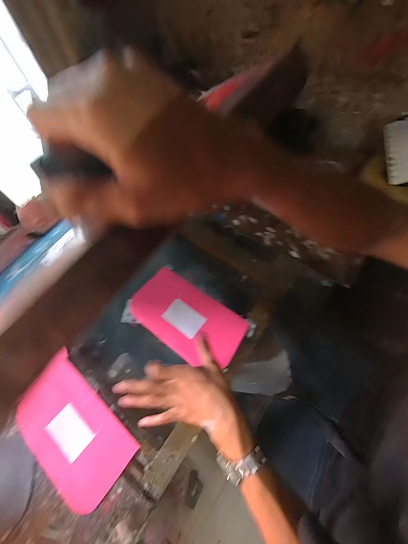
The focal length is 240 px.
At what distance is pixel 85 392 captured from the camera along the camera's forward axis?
0.450 metres

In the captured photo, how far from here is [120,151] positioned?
129 mm

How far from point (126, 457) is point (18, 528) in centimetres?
17.9

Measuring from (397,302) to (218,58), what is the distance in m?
0.836

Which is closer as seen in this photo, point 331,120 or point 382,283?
point 382,283

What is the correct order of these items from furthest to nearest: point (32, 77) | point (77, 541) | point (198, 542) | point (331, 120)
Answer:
point (198, 542) → point (331, 120) → point (32, 77) → point (77, 541)

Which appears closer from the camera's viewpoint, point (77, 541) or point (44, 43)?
point (77, 541)

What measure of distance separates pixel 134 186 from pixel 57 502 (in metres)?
0.517

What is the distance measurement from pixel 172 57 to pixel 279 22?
0.382 m

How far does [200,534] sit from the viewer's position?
2.602 ft

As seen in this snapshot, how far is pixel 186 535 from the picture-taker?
79.1 cm

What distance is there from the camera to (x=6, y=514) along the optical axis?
15.03 inches

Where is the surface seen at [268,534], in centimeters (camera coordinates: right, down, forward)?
(7.7, 31.4, 29.1)

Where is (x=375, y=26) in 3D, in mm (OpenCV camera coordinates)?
(353, -505, 502)

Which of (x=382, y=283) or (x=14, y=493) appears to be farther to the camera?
(x=382, y=283)

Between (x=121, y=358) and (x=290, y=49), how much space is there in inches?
41.22

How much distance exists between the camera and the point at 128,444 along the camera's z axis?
41.6 cm

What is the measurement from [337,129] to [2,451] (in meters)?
1.031

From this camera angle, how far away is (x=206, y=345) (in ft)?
1.364

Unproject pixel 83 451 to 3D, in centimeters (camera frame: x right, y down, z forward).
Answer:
(-20.6, 30.7, 41.7)

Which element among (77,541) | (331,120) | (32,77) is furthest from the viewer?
(331,120)

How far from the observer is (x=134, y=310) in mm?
513

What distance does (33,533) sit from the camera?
1.214 feet
